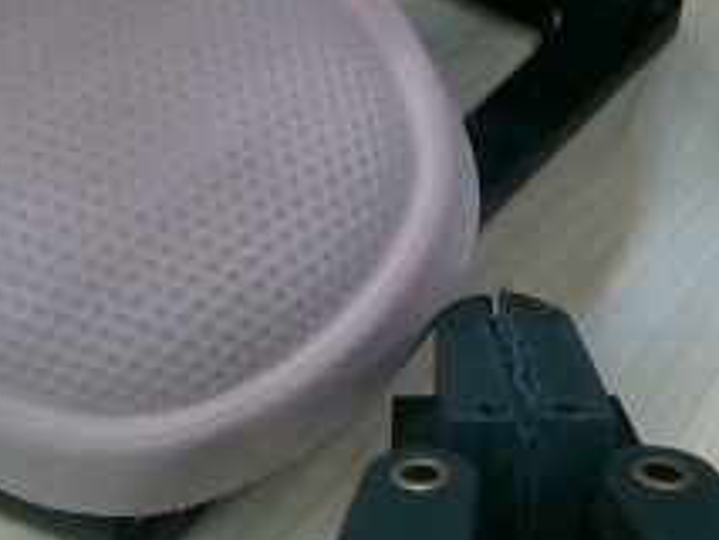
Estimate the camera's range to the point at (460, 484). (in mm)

70

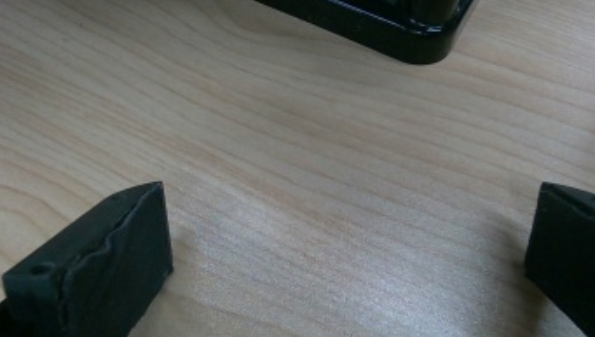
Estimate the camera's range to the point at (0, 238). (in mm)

100

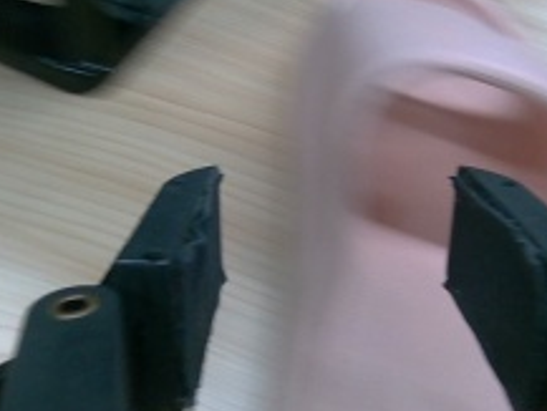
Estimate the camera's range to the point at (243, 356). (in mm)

167

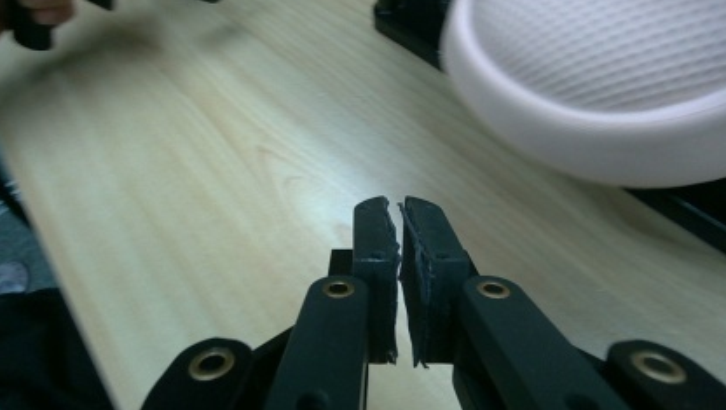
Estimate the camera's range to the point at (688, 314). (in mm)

153

